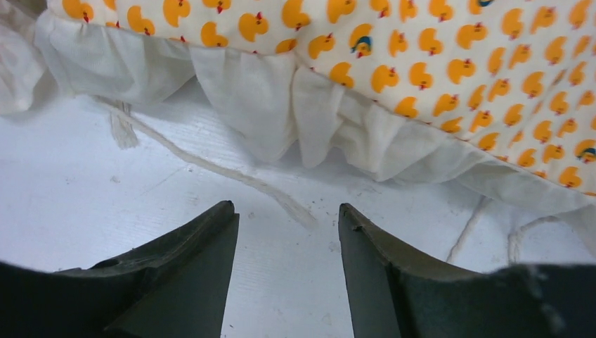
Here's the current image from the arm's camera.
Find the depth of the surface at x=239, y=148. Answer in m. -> 0.316 m
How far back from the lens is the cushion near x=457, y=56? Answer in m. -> 0.178 m
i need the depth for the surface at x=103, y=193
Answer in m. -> 0.294 m
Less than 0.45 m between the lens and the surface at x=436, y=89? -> yes
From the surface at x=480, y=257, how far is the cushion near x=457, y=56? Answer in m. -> 0.286 m
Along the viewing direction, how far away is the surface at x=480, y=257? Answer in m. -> 0.367 m
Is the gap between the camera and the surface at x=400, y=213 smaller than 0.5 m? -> yes
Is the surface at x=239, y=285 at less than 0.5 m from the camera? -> yes
